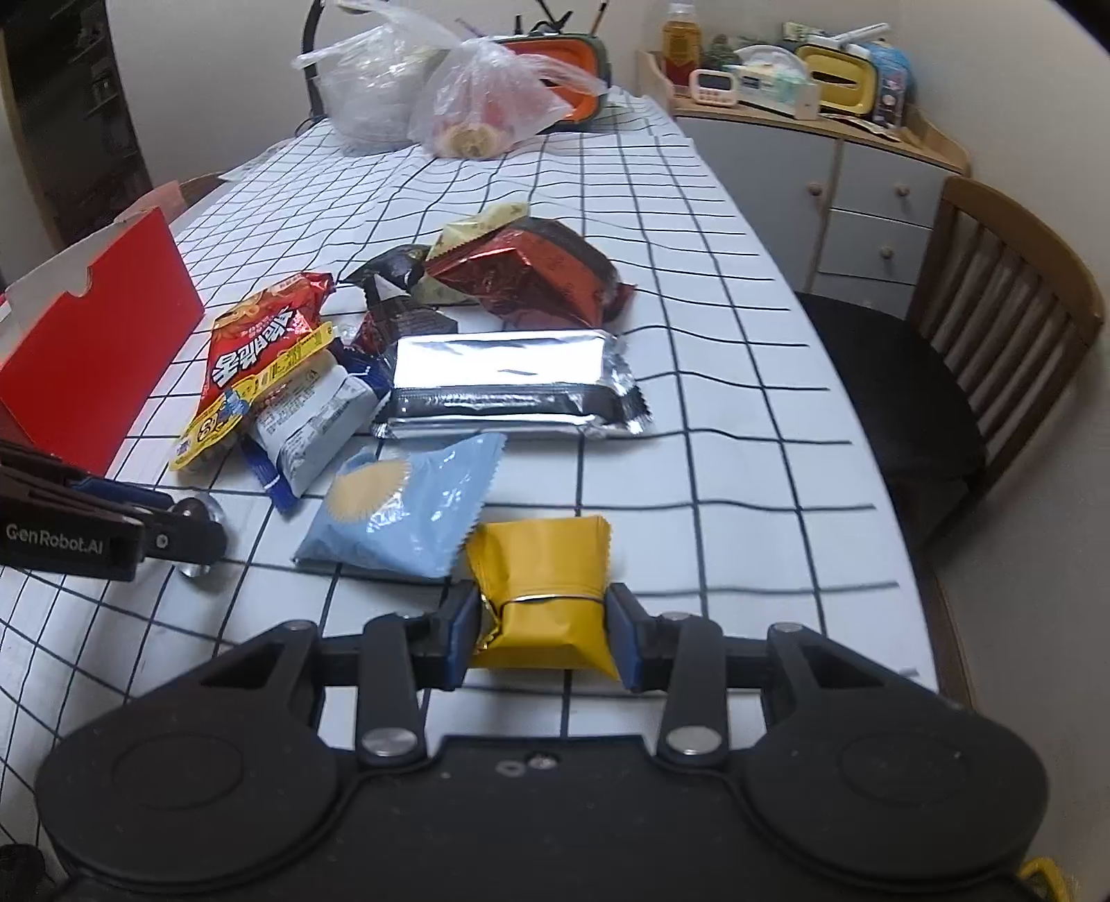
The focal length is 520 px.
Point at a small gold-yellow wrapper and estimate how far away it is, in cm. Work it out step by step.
Location: (541, 574)
Edges: (537, 519), (545, 667)
Size in the image = √((545 - 537)² + (667 - 519)²) = 148 px
True size ≈ 4.2 cm
Depth = focal length × true size / size in the image = 520 × 4.2 / 148 = 14.8 cm
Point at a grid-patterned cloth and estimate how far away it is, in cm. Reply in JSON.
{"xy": [749, 515], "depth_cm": 19.8}
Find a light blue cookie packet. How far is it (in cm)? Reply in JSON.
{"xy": [414, 533], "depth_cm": 16.5}
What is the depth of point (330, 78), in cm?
56.5
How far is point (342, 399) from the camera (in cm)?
22.2
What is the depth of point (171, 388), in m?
0.29
